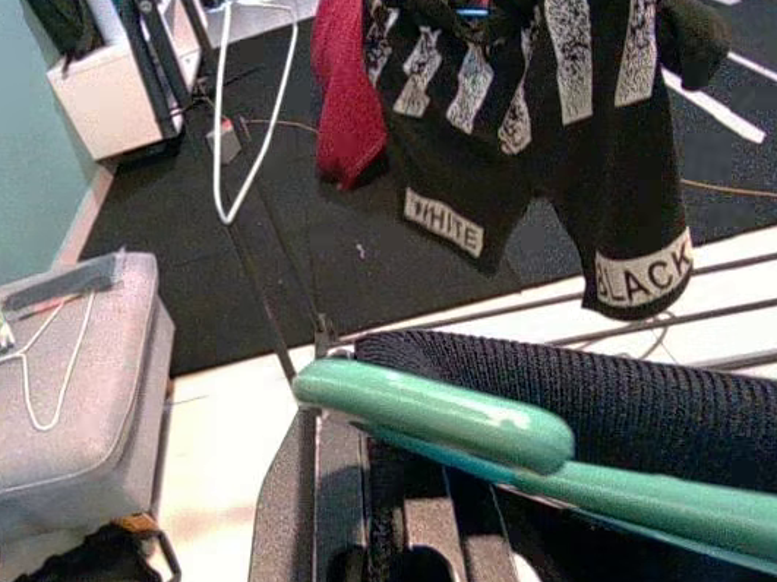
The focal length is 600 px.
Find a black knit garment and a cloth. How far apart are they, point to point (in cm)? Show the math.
Black knit garment: pixel (647, 417), depth ≈ 8.1 cm
Cloth: pixel (520, 107), depth ≈ 60.3 cm
Offset across the image ≈ 26.2 cm
Depth offset = 60.3 - 8.1 = 52.2 cm
Straight-line distance = √(offset across the image² + depth offset²) = √(26.2² + 52.2²) = 58.4 cm
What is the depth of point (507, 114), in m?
0.619
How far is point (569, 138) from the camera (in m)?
0.599
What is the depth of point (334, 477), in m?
0.072
